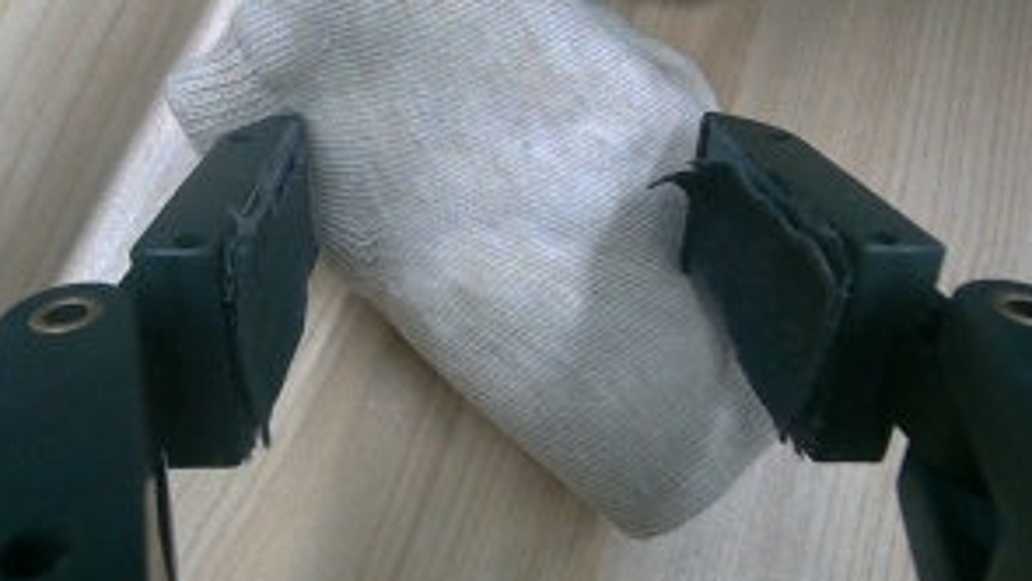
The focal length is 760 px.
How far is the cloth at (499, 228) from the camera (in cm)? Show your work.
Physical size ≈ 5.3 cm
Edges: (402, 332), (665, 51)
Apparent size = √((665 - 402)² + (332 - 51)²) = 385 px
Depth = focal length · physical size / apparent size = 760 · 5.3 / 385 = 10.5 cm
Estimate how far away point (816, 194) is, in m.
0.077
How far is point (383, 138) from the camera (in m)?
0.099
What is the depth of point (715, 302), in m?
0.096
